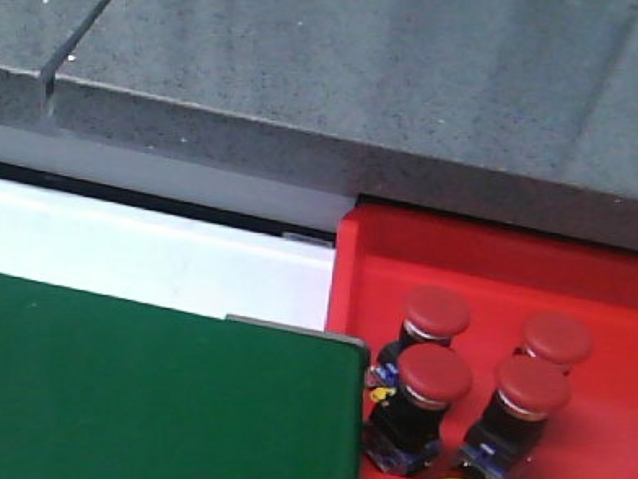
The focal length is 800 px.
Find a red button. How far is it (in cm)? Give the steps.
Position in the image: (433, 370)
Endpoints: (399, 373), (469, 373)
Size in the image = 469 - 399 = 70 px
Actual size ≈ 3.6 cm
Depth = focal length * actual size / size in the image = 800 * 3.6 / 70 = 41.1 cm
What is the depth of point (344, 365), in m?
0.410
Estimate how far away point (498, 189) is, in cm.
52.9
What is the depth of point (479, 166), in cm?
52.1
